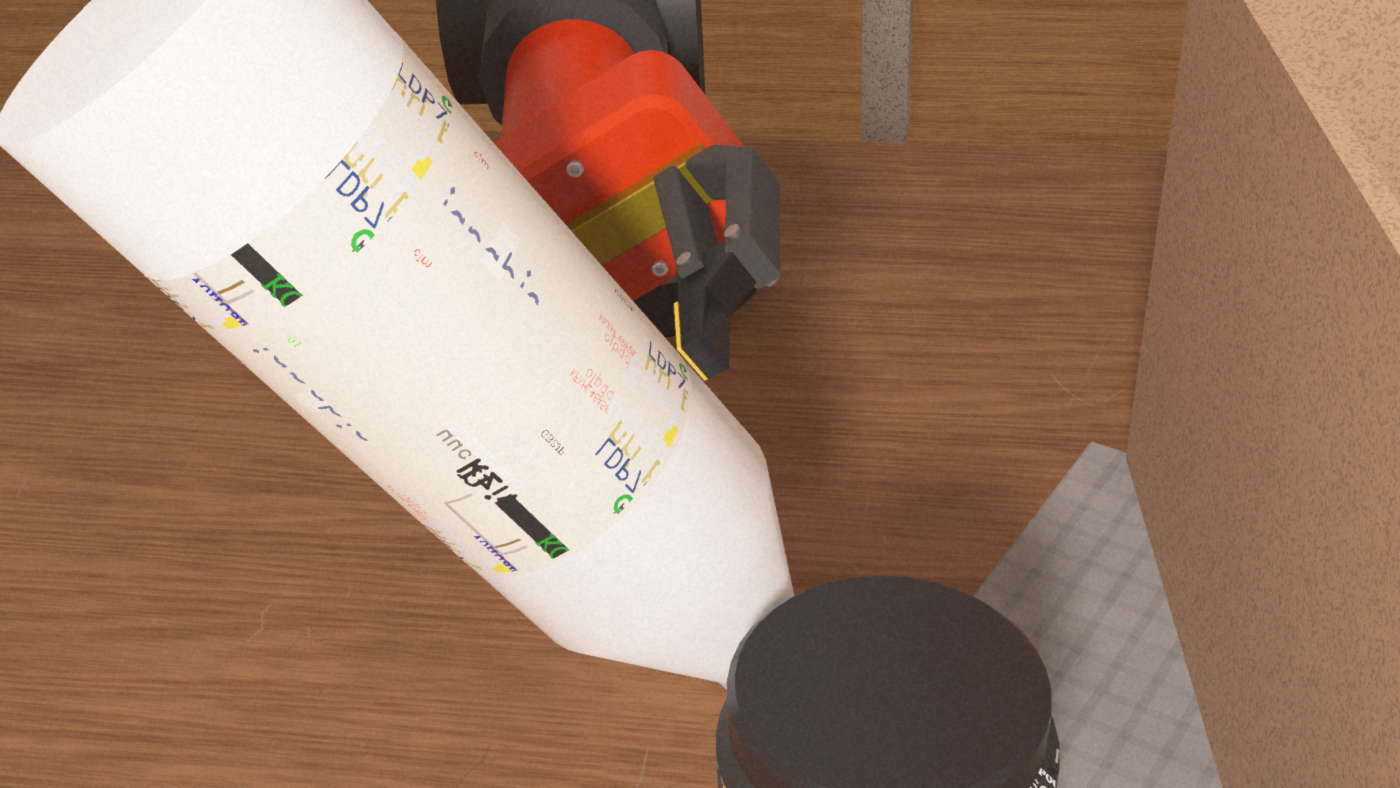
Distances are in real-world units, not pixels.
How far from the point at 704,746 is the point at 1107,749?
133 mm

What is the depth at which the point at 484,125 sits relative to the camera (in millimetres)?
2631

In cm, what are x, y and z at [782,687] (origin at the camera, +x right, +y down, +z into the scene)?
(1.9, 6.9, 38.2)

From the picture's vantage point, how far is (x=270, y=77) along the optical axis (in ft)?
1.042

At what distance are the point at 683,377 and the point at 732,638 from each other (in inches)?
2.90

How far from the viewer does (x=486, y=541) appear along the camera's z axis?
0.389 m

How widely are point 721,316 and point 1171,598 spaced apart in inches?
9.83

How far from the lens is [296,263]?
0.333 m

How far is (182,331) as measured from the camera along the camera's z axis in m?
0.770

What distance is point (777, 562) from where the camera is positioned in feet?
1.425

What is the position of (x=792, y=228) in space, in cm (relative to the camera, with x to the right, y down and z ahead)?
(4.6, -8.3, 82.2)

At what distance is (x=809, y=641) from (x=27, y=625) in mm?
353

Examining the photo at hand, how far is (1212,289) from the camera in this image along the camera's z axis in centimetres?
52.4

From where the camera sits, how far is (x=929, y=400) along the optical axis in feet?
2.295

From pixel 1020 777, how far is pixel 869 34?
66.50 inches

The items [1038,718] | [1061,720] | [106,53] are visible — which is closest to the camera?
[106,53]

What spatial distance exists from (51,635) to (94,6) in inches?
12.54

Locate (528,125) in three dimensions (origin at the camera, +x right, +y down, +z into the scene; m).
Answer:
(-0.052, -0.081, 0.494)

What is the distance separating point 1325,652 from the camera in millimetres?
421

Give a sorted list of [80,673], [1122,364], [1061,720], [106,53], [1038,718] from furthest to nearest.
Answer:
[1122,364], [80,673], [1061,720], [1038,718], [106,53]

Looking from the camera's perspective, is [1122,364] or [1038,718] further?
[1122,364]

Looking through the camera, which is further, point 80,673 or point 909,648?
point 80,673
